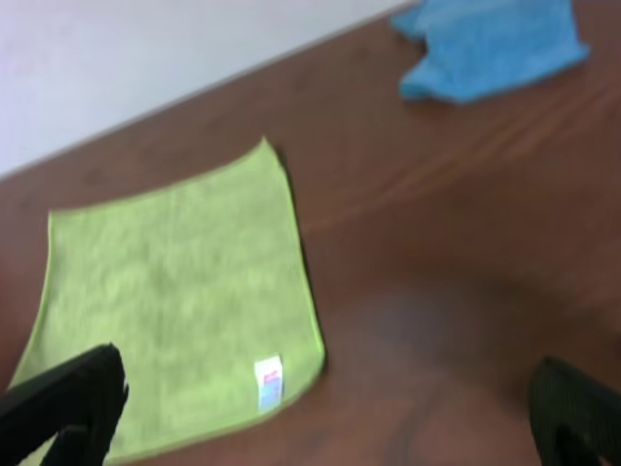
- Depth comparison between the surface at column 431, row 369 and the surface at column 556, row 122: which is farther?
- The surface at column 556, row 122 is deeper.
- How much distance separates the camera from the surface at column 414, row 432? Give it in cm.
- Roughly 28.4 centimetres from the viewpoint.
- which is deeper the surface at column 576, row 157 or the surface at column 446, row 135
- That's the surface at column 446, row 135.
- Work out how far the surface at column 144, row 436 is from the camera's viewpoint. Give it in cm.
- Roughly 34.1 centimetres.
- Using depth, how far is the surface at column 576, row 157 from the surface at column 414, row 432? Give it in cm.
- My estimate is 27.8 centimetres.
